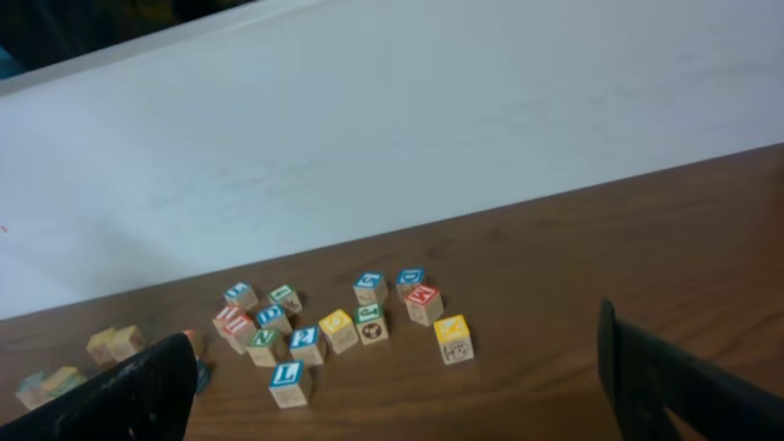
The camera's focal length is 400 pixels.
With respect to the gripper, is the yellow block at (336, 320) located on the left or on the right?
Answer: left
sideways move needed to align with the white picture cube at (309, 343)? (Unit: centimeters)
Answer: 8.5 centimetres to the left
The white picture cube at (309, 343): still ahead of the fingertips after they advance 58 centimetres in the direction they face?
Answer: no
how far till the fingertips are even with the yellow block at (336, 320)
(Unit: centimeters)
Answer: 28.6 centimetres
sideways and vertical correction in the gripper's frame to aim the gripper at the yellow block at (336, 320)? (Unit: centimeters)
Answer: 6.0 centimetres to the left, then 21.7 centimetres down
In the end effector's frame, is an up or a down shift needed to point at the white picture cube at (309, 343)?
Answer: down
